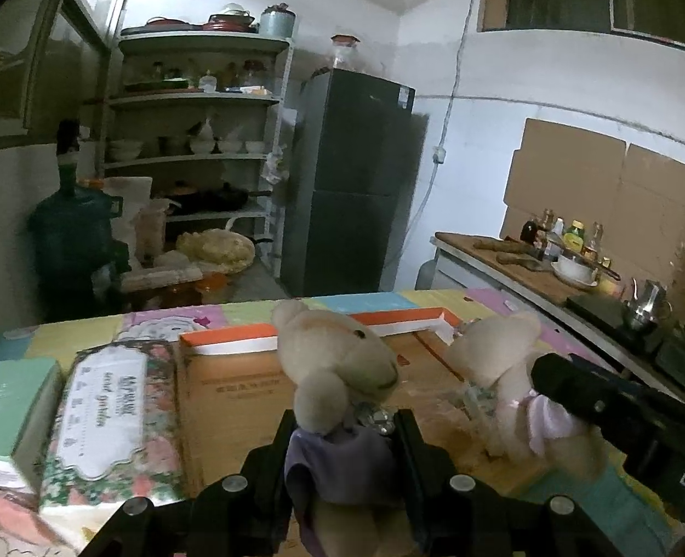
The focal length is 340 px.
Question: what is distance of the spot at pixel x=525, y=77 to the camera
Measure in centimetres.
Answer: 135.1

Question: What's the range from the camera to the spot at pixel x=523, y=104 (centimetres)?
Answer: 139.5

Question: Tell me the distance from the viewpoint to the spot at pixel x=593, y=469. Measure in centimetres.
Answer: 9.6

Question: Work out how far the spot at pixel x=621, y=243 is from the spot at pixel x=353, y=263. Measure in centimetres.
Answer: 159.5

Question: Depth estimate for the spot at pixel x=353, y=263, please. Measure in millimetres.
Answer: 2219

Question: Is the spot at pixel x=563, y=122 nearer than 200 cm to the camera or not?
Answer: yes

